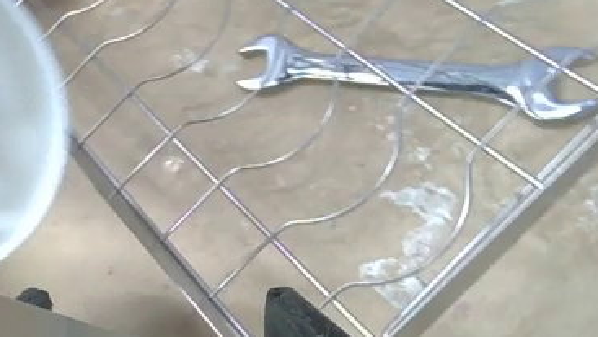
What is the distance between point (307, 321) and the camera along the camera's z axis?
0.120 metres

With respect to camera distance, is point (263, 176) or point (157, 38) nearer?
point (263, 176)

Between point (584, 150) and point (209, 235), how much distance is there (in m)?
0.174

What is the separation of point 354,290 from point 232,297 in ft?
0.202

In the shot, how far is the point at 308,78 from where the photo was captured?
0.379m

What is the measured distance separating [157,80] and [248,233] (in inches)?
4.55

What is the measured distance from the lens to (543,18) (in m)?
0.349

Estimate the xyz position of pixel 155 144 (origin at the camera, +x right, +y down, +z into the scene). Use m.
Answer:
(-0.083, -0.014, 0.399)

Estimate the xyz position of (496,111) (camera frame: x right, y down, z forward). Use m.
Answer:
(0.085, -0.024, 0.340)

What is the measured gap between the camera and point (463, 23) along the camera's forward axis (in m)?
0.362

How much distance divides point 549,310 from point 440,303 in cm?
4.2

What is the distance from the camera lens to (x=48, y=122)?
235 mm

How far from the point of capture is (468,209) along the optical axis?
12.94 inches

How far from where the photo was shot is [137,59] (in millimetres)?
425

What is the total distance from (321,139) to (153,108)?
106 mm

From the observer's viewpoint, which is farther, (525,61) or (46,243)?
(46,243)

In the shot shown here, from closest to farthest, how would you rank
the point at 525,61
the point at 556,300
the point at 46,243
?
the point at 556,300 < the point at 525,61 < the point at 46,243

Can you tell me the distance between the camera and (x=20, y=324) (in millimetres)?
96

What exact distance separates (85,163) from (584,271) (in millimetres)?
266

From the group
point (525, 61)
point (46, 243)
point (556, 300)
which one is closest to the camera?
point (556, 300)

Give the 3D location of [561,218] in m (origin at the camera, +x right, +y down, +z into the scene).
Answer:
(0.106, 0.022, 0.315)

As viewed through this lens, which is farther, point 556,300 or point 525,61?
point 525,61

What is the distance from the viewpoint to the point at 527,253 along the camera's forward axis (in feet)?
1.032
